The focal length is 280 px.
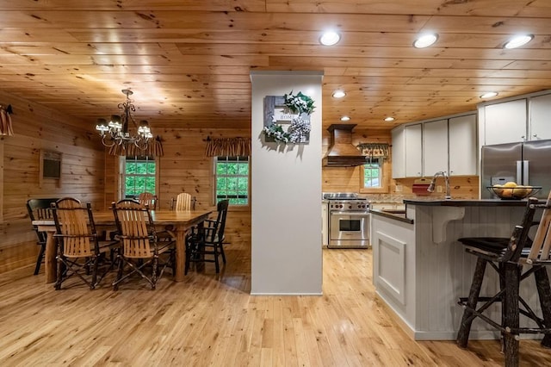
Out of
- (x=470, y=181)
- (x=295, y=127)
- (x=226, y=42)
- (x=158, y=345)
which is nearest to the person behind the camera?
(x=158, y=345)

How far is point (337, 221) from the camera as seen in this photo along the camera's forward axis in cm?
509

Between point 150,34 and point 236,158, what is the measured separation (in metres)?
3.62

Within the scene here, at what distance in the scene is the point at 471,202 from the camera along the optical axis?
189 cm

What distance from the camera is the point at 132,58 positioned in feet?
8.57

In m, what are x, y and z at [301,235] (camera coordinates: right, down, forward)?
(0.27, 0.53, 2.80)

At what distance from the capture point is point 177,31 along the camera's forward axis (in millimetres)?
2170

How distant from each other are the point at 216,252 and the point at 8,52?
2916 millimetres

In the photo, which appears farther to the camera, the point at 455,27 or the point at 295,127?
the point at 295,127

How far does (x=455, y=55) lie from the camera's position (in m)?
2.56

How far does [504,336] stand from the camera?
1.66 m

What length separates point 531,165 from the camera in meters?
3.42

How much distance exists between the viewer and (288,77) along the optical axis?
2.84 m

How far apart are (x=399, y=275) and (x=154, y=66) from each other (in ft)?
9.86

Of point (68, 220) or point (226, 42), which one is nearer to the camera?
point (226, 42)

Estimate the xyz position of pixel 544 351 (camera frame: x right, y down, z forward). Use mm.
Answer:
(1832, 1140, 1889)

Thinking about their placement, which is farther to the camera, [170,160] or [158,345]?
[170,160]

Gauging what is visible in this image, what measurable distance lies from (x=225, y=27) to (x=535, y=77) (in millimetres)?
3320

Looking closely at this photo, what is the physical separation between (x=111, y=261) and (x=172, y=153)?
2521mm

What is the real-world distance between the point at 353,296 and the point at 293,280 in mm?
640

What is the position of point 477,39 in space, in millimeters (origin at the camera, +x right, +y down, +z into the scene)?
(1645, -1175, 2260)

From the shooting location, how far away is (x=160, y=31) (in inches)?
85.3

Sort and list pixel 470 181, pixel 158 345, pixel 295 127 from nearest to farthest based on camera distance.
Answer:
pixel 158 345
pixel 295 127
pixel 470 181
